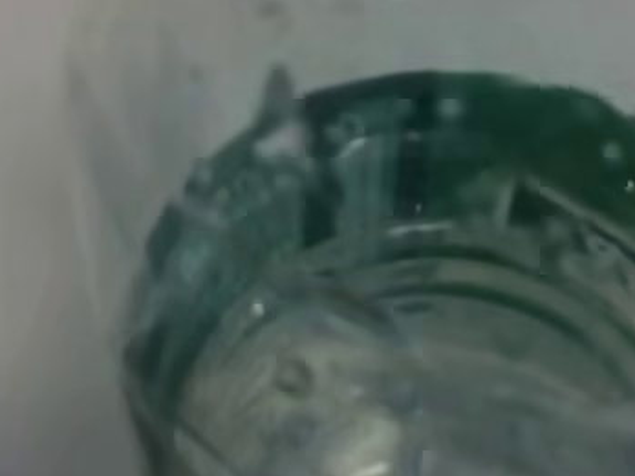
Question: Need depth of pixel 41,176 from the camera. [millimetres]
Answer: The depth is 202 millimeters.

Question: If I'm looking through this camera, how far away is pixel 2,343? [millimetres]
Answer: Estimated at 176 millimeters.

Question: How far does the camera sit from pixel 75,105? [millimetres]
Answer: Depth: 227 millimeters.

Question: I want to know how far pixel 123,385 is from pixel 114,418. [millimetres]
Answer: Around 9 millimeters.

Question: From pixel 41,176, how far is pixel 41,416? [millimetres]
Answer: My estimate is 51 millimeters.

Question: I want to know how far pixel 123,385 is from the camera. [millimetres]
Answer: 176 millimeters, roughly.

